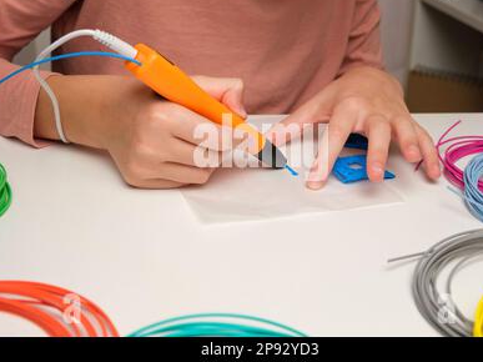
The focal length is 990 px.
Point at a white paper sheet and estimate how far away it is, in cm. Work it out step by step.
Position in the image: (278, 195)
Endpoints: (184, 195), (398, 195)
Apparent size = 398 − 184 = 214 px
Actual size ≈ 19.4 cm
Depth = focal length × actual size / apparent size = 990 × 19.4 / 214 = 89.7 cm
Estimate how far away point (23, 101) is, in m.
1.009
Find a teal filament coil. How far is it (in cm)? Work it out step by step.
Position in the image: (217, 327)
Endpoints: (131, 333), (306, 336)
Apparent size = √((306 − 131)² + (336 − 333)²) = 175 px
Actual size ≈ 12.5 cm
Depth = focal length × actual size / apparent size = 990 × 12.5 / 175 = 70.7 cm
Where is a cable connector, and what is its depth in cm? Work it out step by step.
Position in the image: (115, 44)
Endpoints: (94, 33), (136, 54)
Apparent size = √((136 − 94)² + (54 − 33)²) = 47 px
Actual size ≈ 4.0 cm
Depth = focal length × actual size / apparent size = 990 × 4.0 / 47 = 84.3 cm
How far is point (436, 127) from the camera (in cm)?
108.2
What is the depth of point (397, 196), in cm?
90.1
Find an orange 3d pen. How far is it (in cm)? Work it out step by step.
Position in the image: (197, 100)
Endpoints: (135, 56), (285, 164)
Apparent size = √((285 − 135)² + (164 − 56)²) = 185 px
Actual size ≈ 16.0 cm
Depth = focal length × actual size / apparent size = 990 × 16.0 / 185 = 85.6 cm
